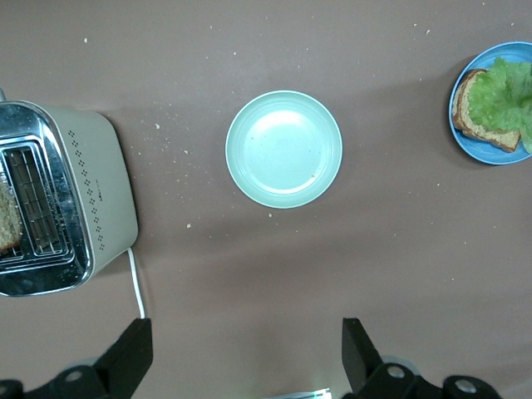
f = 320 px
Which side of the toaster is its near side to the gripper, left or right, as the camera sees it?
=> right
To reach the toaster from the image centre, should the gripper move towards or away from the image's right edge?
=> away from
